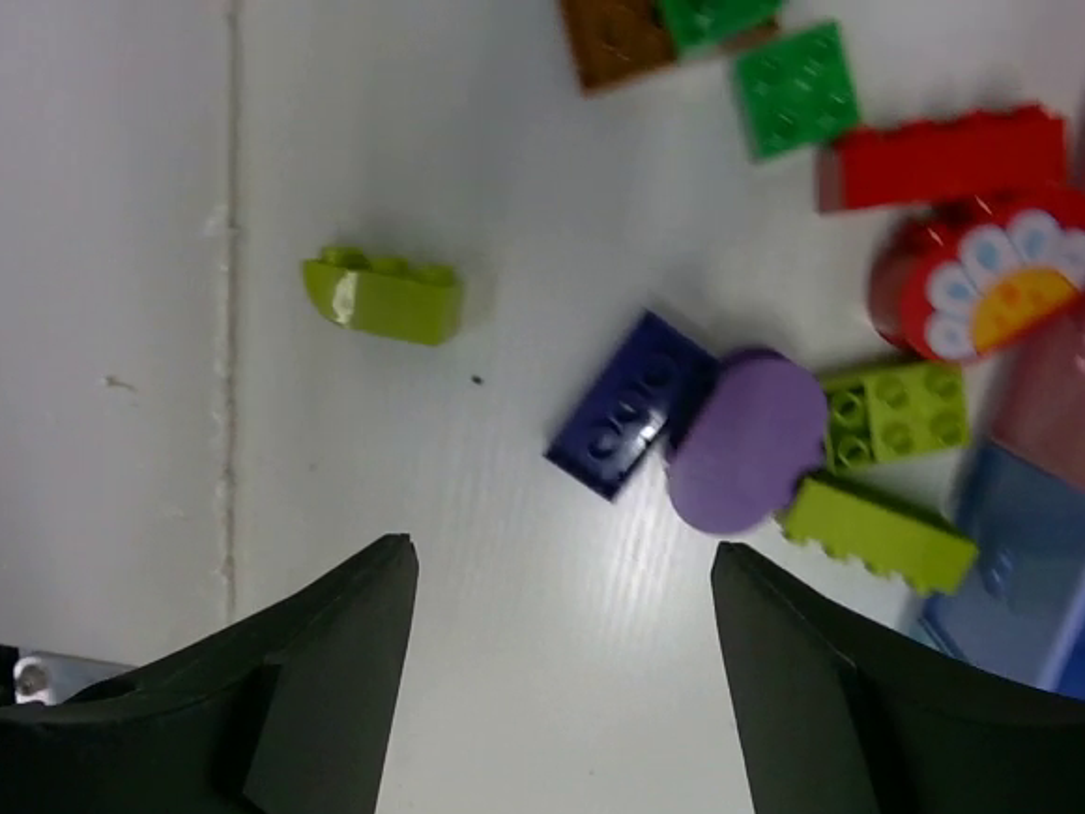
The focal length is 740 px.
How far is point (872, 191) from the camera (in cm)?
21.7
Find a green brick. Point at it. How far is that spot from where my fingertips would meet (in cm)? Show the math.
Where the fingertips would meet: pixel (557, 565), depth: about 14.9 cm
Green brick: pixel (795, 94), depth: about 22.1 cm
Ahead = object depth - fingertip depth = 22.1 - 14.9 = 7.2 cm
Right of the fingertips: about 7.1 cm
Down from the fingertips: about -13.2 cm
Straight-line distance = sqrt(ahead^2 + right^2 + down^2) = sqrt(7.2^2 + 7.1^2 + (-13.2)^2) = 16.6 cm
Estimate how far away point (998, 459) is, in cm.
25.4
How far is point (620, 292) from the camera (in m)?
0.259
